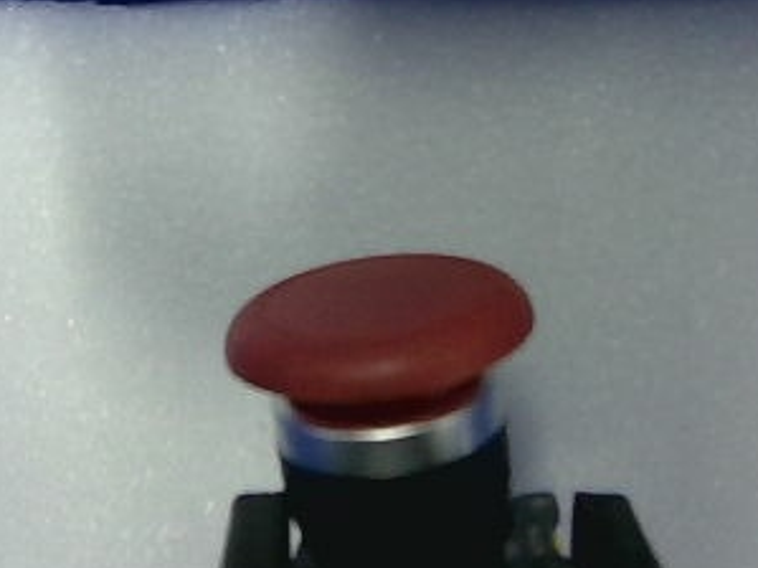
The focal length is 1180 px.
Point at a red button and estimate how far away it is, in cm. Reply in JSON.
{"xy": [381, 341], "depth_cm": 14.8}
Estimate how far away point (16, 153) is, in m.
0.185
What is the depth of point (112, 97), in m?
0.184
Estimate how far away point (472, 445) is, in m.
0.150
